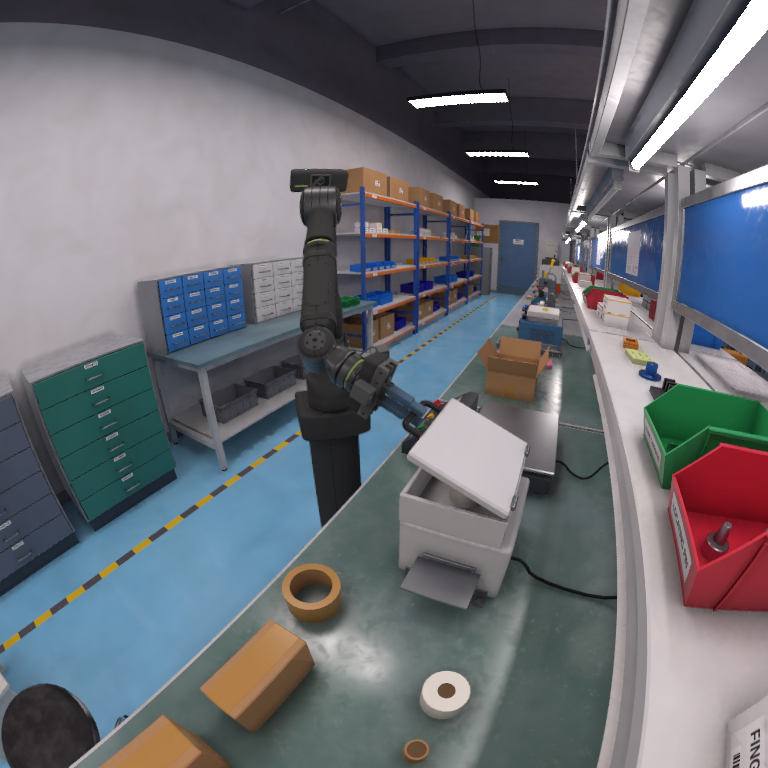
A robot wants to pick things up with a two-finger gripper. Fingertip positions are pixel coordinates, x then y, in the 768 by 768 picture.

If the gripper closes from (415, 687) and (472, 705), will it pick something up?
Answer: Yes

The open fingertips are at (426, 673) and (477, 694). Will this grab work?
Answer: Yes

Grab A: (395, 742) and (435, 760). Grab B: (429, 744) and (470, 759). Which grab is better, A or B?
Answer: A

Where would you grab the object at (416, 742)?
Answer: [[396, 746], [433, 758]]

